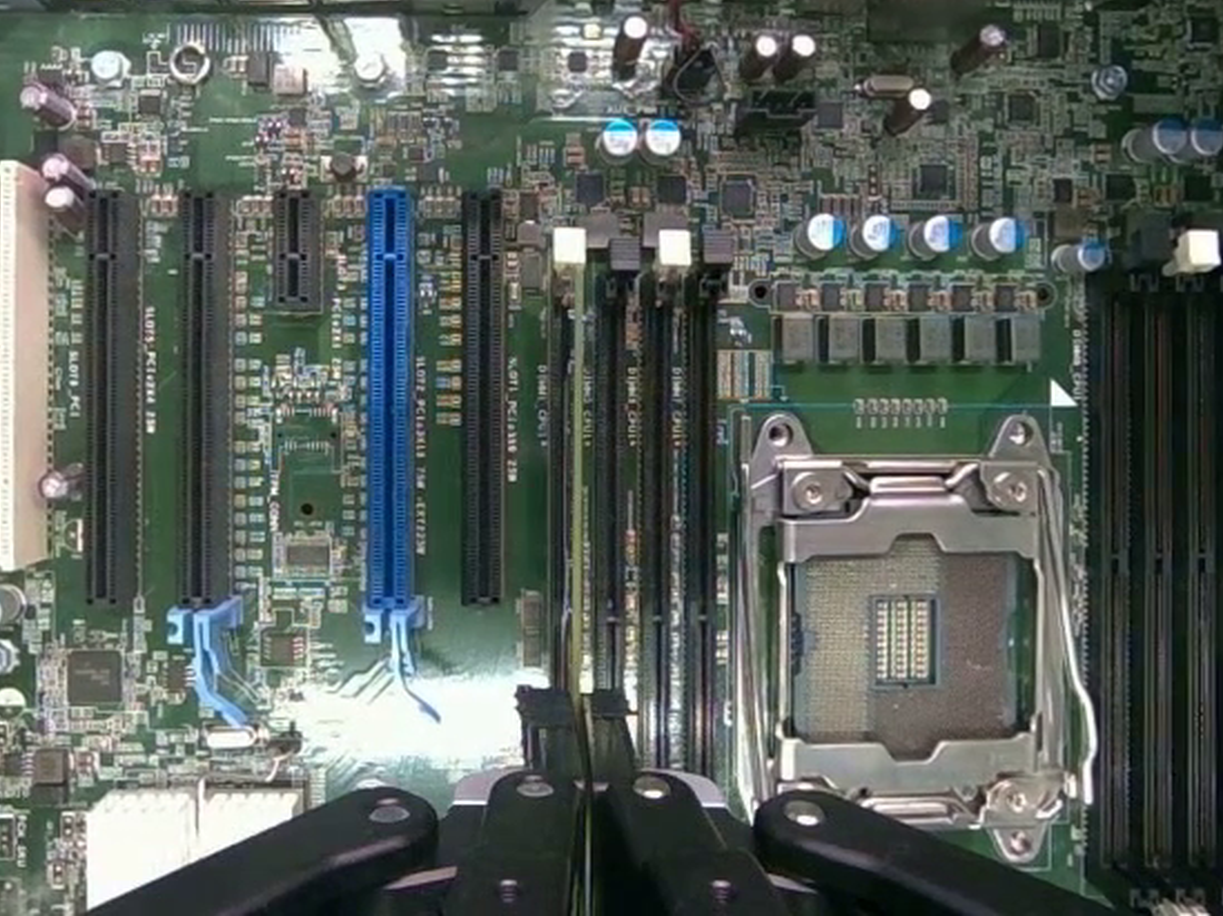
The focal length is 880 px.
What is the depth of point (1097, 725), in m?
0.20
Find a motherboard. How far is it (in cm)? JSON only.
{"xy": [397, 375], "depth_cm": 19.8}
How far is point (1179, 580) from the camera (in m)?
0.20
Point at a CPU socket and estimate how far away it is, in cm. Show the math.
Pixel: (907, 660)
Endpoints: (735, 636), (1074, 640)
Span in pixels = sqrt((1074 - 735)^2 + (640 - 636)^2) = 339 px
True span: about 8.0 cm
Depth = focal length * true span / span in pixels = 880 * 8.0 / 339 = 20.8 cm
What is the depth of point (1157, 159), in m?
0.21
